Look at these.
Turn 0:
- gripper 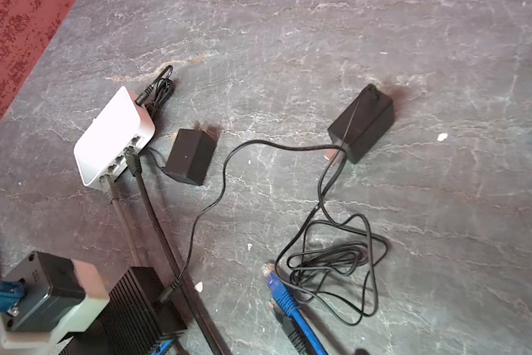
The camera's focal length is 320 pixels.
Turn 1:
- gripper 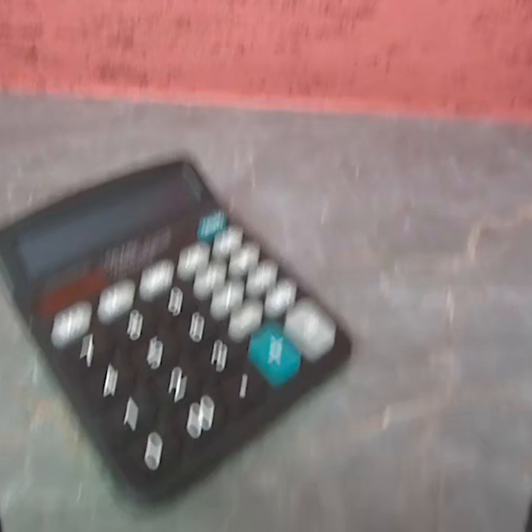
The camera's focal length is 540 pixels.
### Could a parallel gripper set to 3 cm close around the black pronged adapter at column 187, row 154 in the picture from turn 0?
no

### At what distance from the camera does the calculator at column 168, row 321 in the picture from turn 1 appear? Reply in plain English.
It's roughly 24.6 cm from the lens.

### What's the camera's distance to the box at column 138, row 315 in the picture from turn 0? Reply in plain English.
I'd estimate 27.1 cm.

